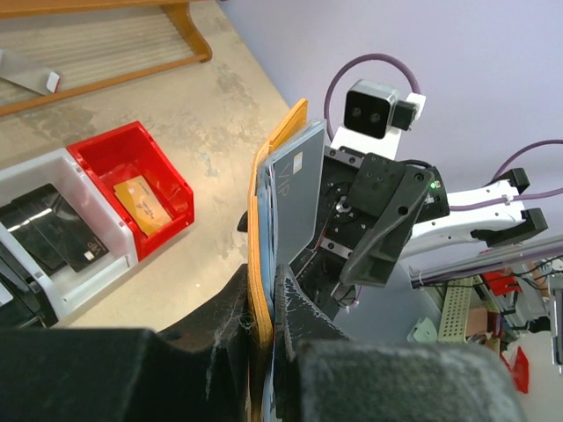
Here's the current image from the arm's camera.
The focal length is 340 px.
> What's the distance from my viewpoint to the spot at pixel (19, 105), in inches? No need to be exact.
Looks like 19 inches.
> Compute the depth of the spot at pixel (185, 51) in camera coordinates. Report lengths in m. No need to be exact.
0.75 meters or so.
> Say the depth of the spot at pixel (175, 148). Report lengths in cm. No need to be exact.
Approximately 65 centimeters.
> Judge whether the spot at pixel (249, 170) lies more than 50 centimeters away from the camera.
yes
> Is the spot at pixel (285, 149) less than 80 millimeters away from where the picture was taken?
no
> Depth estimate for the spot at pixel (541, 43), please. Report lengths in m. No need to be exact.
Depth: 0.63 meters.
